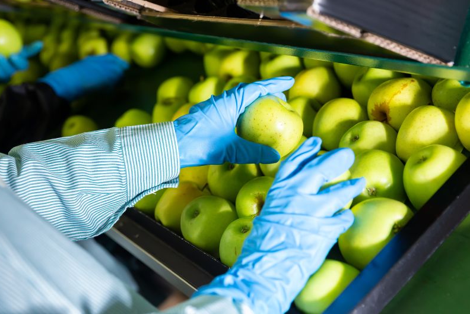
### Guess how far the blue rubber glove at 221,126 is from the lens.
Approximately 87.5 centimetres.

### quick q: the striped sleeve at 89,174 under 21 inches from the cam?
no

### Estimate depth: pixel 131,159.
Pixel 131,159 sits about 85.0 centimetres away.

